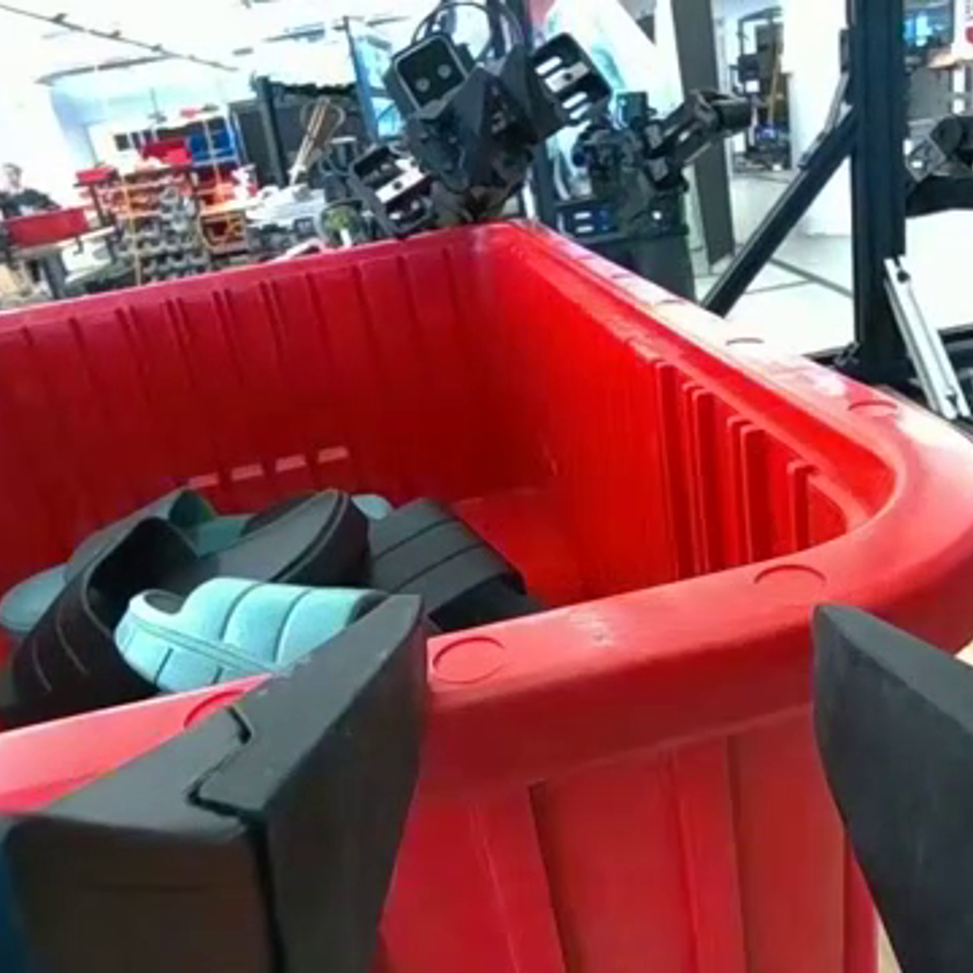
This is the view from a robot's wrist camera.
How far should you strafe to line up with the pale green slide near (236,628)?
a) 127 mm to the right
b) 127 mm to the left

b

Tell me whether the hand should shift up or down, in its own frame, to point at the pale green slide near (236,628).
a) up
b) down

b

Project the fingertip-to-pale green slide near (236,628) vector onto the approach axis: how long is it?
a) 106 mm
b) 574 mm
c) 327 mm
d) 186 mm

d

